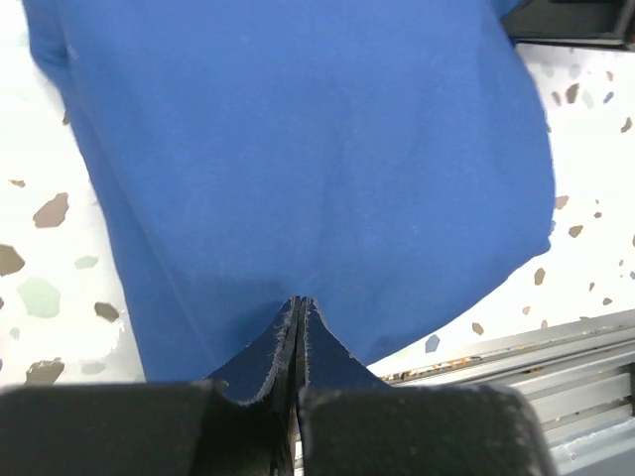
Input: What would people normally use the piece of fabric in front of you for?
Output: Wiping or covering things
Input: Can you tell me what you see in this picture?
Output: A blue cloth lies on a white speckled surface beside a metal rail, with black gripper fingers at the bottom and another black object at the top right.
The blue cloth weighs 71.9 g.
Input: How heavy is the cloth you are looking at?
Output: The cloth weighs 71.9 g.
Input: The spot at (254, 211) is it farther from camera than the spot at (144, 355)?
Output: no
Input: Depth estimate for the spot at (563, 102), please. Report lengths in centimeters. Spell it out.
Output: thirty-three centimetres
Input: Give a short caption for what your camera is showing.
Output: Blue cloth on a speckled surface
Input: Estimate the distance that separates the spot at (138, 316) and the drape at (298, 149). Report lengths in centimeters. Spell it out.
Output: eleven centimetres
